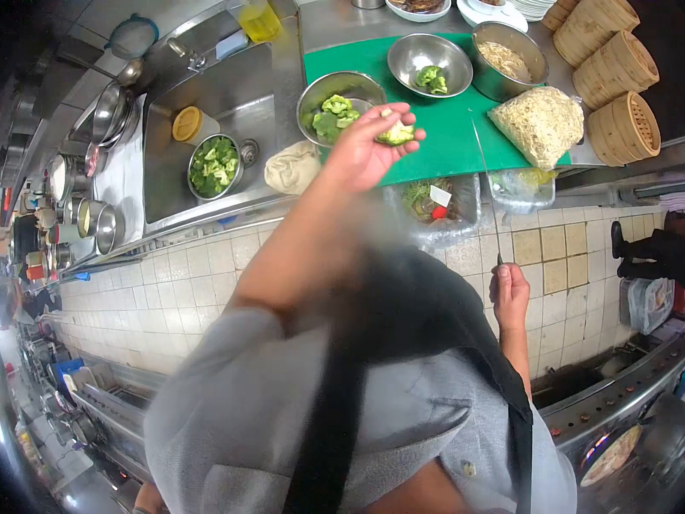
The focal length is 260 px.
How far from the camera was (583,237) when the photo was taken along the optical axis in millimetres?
1112

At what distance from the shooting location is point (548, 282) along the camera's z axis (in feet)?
3.882

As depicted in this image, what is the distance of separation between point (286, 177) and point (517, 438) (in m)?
0.557

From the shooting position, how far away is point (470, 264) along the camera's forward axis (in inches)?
49.54

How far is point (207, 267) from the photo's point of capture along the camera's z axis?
1.594m

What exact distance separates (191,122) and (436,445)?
1063mm

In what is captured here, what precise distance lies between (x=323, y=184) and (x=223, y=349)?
232 millimetres

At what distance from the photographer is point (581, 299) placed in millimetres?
1145

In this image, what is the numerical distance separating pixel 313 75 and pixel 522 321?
69.9 centimetres

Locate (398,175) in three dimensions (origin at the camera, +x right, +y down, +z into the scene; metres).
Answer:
(0.111, -0.164, 0.502)

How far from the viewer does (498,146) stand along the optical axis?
44.8cm

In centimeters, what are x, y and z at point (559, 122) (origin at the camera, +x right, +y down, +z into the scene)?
(42.3, -26.7, 33.3)

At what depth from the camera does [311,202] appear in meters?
0.341

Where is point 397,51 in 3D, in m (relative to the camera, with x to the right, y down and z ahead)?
(0.108, -0.425, 0.413)

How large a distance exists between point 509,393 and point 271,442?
0.208 meters

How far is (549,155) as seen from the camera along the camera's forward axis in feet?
1.195

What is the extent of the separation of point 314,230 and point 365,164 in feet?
0.352

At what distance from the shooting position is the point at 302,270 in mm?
335
